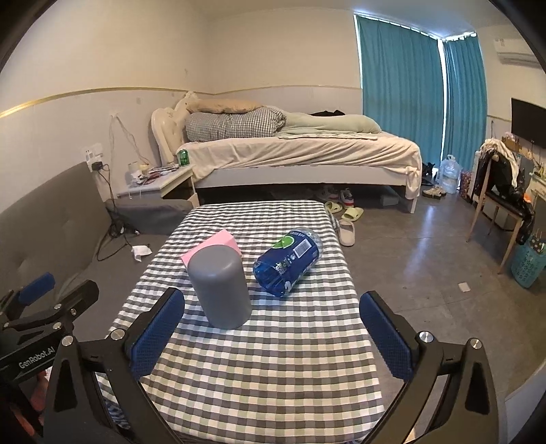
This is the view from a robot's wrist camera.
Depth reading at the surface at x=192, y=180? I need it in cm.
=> 150 cm.
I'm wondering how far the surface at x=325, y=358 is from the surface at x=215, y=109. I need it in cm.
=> 198 cm.
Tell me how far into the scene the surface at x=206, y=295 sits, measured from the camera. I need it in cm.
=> 23 cm.
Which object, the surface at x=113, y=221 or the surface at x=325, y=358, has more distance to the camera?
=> The surface at x=113, y=221.
